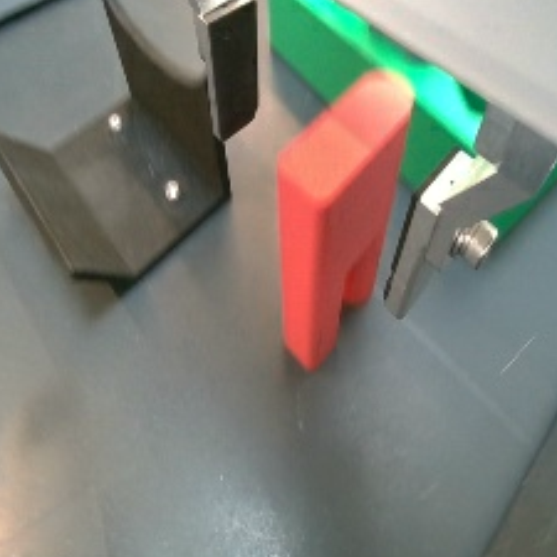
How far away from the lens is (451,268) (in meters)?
0.238

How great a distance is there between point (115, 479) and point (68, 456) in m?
0.028

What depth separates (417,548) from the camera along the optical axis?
174 mm

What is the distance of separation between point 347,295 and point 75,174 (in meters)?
0.200

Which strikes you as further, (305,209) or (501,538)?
(501,538)

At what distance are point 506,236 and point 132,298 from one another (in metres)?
0.239

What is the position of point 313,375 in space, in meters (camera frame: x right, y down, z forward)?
(0.019, 0.039, 0.212)

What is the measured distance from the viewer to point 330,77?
0.958 ft

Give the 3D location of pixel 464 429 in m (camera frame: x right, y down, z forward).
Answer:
(0.095, 0.058, 0.196)

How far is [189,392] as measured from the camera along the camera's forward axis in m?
0.210

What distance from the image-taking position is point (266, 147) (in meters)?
0.290

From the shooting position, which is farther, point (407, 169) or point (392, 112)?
point (407, 169)

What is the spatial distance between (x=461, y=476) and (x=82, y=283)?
229 millimetres

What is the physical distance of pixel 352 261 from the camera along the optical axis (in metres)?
0.179

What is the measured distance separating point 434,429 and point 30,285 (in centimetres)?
24.6

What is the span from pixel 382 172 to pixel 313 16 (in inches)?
6.70

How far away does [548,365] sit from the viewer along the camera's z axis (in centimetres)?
20.9

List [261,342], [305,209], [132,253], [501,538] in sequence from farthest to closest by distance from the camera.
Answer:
[132,253]
[261,342]
[501,538]
[305,209]

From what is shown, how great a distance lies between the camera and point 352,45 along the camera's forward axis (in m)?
0.260

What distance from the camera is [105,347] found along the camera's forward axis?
8.78 inches

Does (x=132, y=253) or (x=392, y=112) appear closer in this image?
(x=392, y=112)

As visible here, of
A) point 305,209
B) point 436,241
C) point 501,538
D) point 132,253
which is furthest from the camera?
point 132,253

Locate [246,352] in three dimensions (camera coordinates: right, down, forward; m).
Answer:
(-0.018, 0.031, 0.219)
